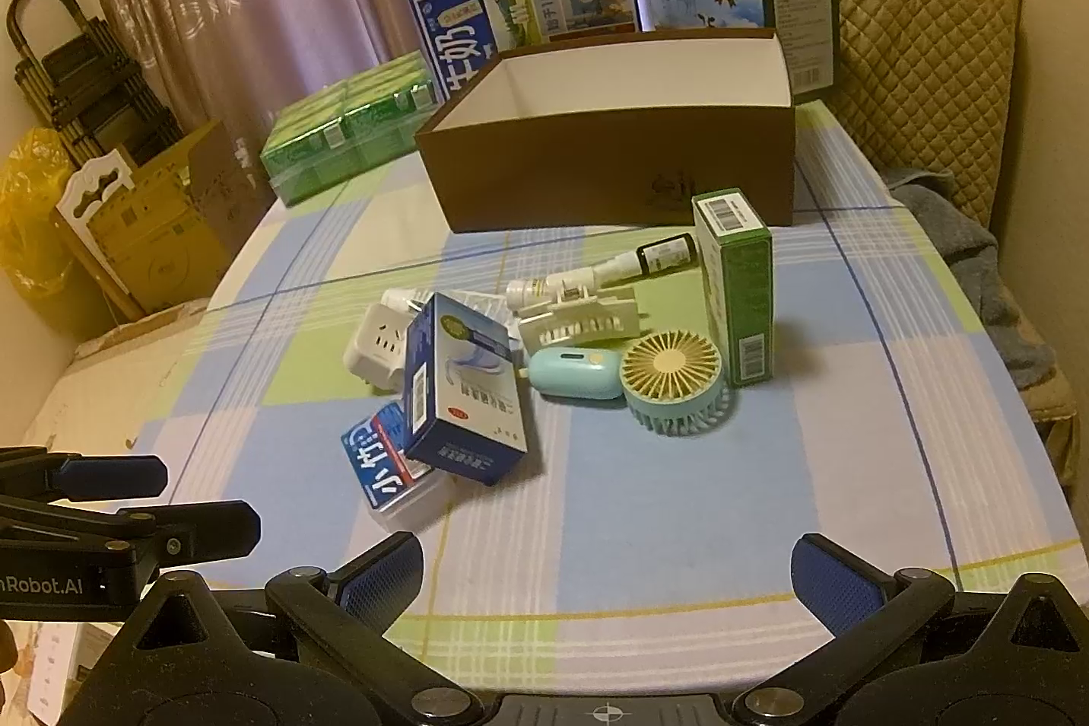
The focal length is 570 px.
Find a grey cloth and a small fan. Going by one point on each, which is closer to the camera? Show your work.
Grey cloth: at (965, 244), depth ≈ 72.3 cm
Small fan: at (674, 381), depth ≈ 34.2 cm
Depths: 34.2 < 72.3
Closer: small fan
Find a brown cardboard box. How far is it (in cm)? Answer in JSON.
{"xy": [601, 131], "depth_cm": 44.0}
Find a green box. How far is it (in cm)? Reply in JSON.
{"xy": [732, 237], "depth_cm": 29.0}
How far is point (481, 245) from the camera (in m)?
0.54
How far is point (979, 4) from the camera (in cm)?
58.4
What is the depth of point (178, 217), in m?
1.04
